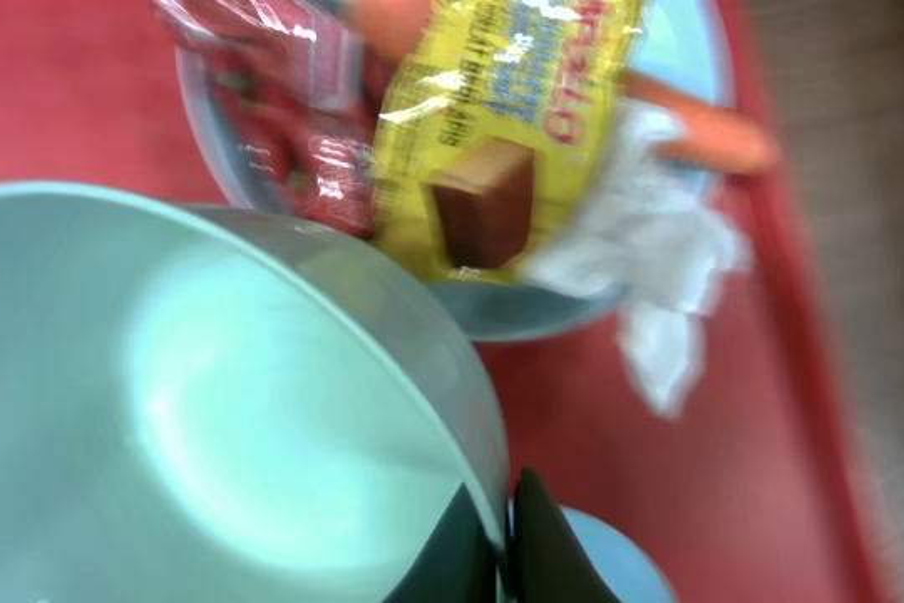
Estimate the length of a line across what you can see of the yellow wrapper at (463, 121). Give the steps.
True size: about 5.7 cm
Edge pixels: (386, 100), (599, 159)
Size in the image = sqrt((599 - 386)^2 + (159 - 100)^2) = 221 px
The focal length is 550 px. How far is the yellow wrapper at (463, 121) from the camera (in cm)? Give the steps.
Depth = focal length * true size / size in the image = 550 * 5.7 / 221 = 14.2 cm
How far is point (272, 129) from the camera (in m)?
0.16
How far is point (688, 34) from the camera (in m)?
0.22
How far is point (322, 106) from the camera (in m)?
0.16
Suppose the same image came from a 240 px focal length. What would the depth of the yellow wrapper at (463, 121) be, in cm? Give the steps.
Depth = focal length * true size / size in the image = 240 * 5.7 / 221 = 6.2 cm
